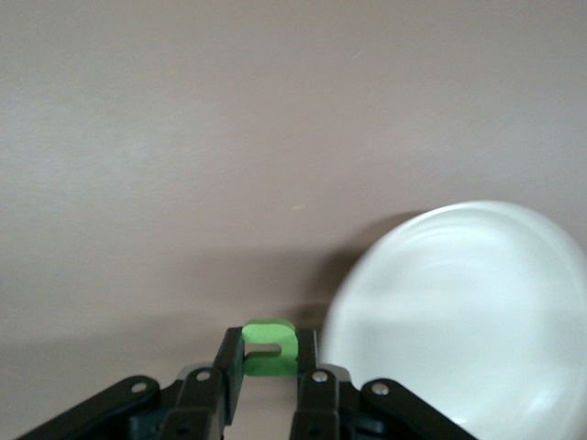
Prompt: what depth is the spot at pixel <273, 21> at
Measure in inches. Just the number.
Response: 8.8

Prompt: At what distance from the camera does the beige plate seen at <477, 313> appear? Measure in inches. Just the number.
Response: 9.8

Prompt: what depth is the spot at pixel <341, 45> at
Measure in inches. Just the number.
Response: 9.1

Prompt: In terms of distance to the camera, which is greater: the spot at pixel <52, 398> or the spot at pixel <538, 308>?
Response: spot at pixel <538, 308>

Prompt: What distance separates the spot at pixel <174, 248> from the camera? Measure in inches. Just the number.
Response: 8.6

